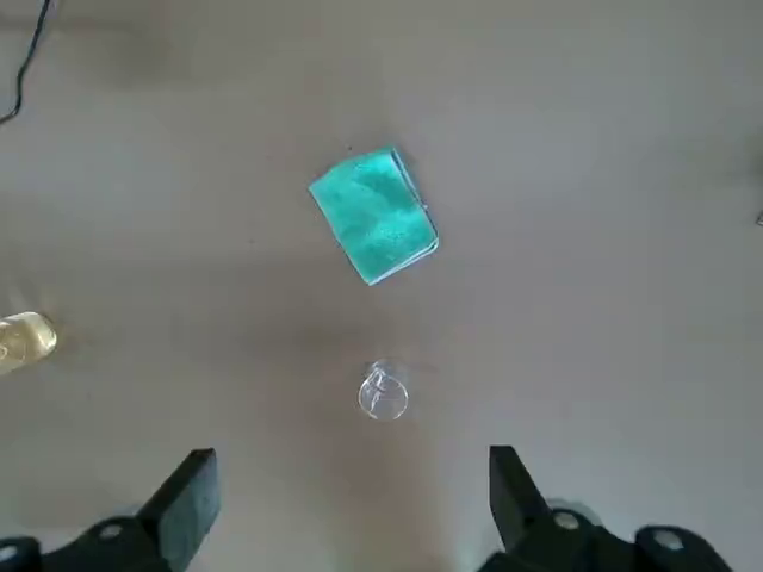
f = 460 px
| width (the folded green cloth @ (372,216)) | 11.7 cm |
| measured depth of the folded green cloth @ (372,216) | 57.2 cm |
